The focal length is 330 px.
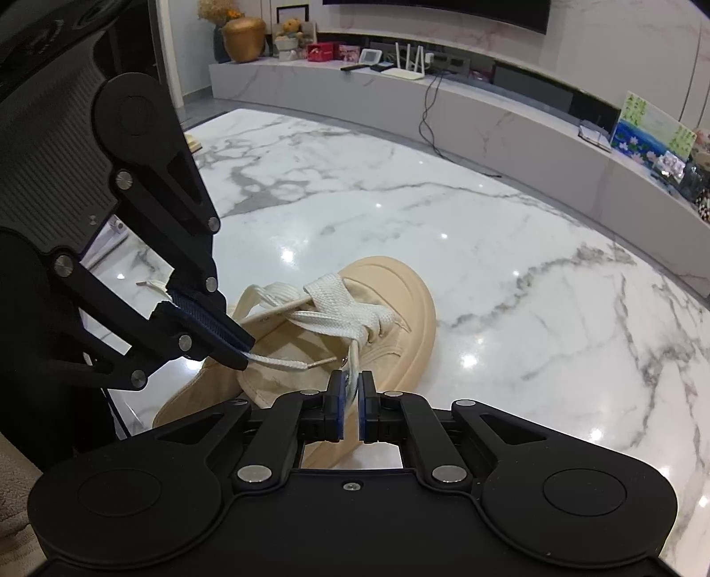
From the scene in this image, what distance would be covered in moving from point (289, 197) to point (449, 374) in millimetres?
315

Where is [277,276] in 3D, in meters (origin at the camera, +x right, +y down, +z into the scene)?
(-0.079, -0.024, 0.343)

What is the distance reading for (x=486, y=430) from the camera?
74mm

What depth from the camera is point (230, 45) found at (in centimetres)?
165.3

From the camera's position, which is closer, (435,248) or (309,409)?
(309,409)

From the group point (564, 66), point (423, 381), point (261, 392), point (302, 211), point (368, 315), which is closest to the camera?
point (261, 392)

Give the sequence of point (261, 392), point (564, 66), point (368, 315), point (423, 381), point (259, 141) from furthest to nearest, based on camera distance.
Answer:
point (564, 66), point (259, 141), point (423, 381), point (368, 315), point (261, 392)

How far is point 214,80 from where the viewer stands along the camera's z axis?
2009mm

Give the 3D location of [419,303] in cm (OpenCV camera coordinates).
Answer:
(5.0, 0.3, 25.0)

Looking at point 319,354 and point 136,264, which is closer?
point 319,354

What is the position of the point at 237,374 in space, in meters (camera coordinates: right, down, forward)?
(-0.070, 0.045, 0.188)

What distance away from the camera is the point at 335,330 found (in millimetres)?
196

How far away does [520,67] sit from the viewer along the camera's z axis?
3.746 ft

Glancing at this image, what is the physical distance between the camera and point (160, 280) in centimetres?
33.9

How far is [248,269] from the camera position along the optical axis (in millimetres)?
349

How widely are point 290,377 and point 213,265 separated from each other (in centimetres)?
9.0

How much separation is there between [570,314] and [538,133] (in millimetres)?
1170

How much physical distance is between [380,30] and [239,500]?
2.026m

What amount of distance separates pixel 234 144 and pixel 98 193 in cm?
56.6

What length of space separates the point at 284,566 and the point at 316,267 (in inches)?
12.85

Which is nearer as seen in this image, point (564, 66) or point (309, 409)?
point (309, 409)

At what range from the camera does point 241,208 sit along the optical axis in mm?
423

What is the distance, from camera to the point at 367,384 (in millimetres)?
123
